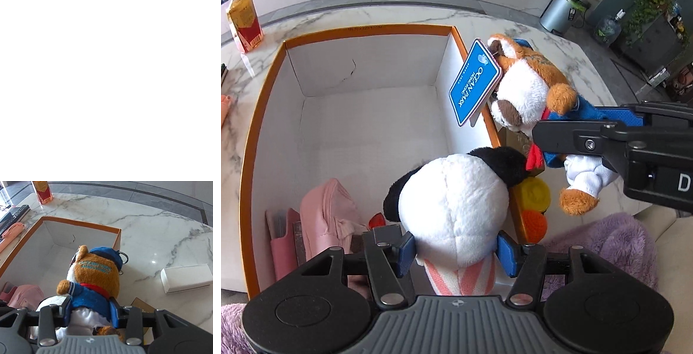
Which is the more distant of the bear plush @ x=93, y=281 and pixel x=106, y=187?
pixel x=106, y=187
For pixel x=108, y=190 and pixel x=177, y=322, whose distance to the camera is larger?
pixel x=108, y=190
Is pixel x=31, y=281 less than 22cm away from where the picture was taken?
no
